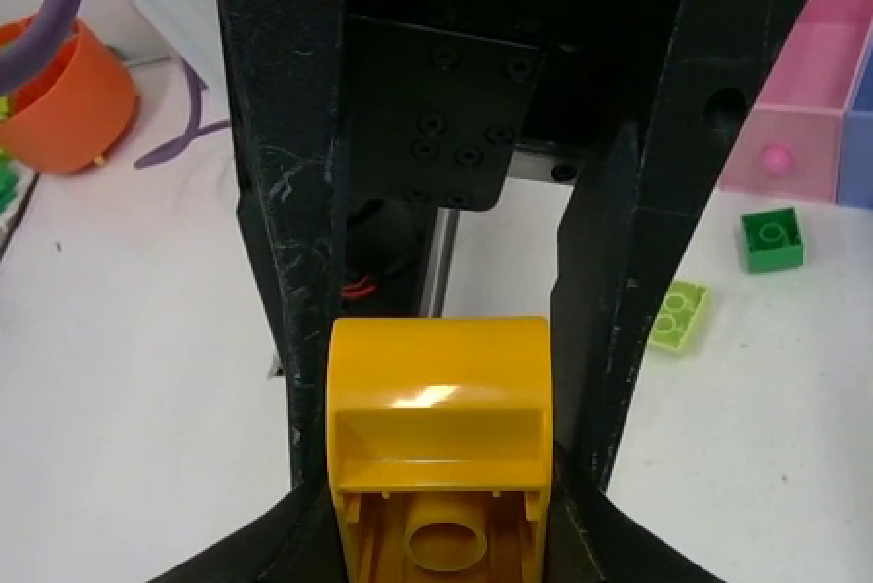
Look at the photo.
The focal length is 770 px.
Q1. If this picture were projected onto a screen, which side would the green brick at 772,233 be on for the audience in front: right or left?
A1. right

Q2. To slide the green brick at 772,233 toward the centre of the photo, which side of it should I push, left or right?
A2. right

